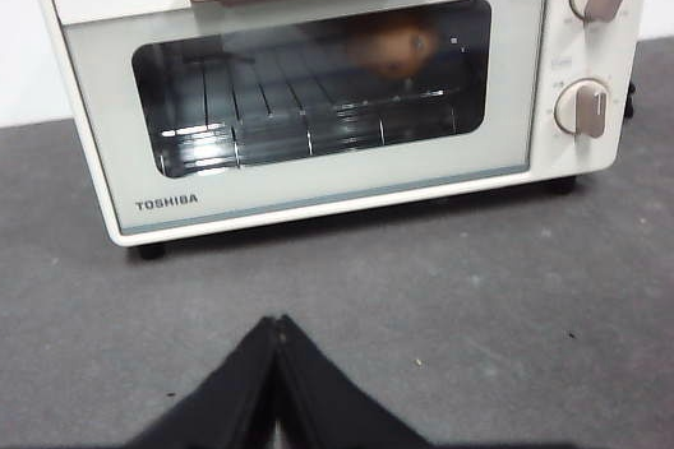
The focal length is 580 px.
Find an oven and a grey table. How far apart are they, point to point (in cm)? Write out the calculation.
Oven: pixel (303, 191), depth ≈ 40.1 cm
Grey table: pixel (10, 294), depth ≈ 41.3 cm
Gap across the image ≈ 21.9 cm
Depth gap = 41.3 - 40.1 = 1.2 cm
Distance = √(gap across the image² + depth gap²) = √(21.9² + 1.2²) = 21.9 cm
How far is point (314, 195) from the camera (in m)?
0.404
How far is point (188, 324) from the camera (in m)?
0.359
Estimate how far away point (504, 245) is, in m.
0.396
